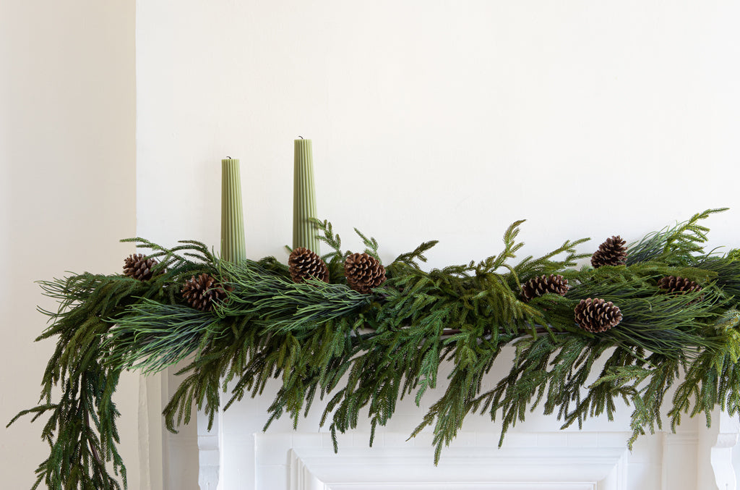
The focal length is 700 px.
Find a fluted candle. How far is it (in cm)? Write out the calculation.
Pixel: (303, 197)
Edges: (302, 140), (306, 247)
Span in pixels = √((306 − 302)² + (247 − 140)²) = 107 px
Real span ≈ 20.1 cm
Distance = focal length × real span ÷ span in pixels = 700 × 20.1 ÷ 107 = 131.5 cm
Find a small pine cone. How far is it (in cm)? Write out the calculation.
Pixel: (544, 286)
Edges: (522, 291), (566, 282)
Span in pixels = √((566 − 522)² + (291 − 282)²) = 45 px
Real span ≈ 8.0 cm
Distance = focal length × real span ÷ span in pixels = 700 × 8.0 ÷ 45 = 124.4 cm
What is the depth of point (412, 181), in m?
1.40
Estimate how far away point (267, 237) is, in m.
1.40
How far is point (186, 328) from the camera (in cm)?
118.9
